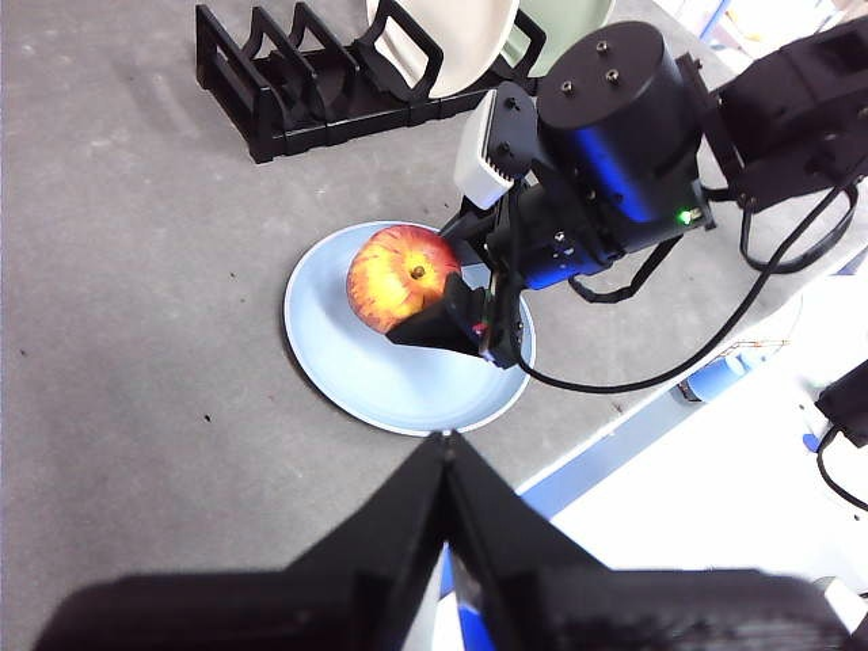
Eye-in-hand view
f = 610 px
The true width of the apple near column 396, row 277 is 77 mm.
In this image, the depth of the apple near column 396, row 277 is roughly 402 mm.
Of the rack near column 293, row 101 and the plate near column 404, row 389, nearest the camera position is the plate.
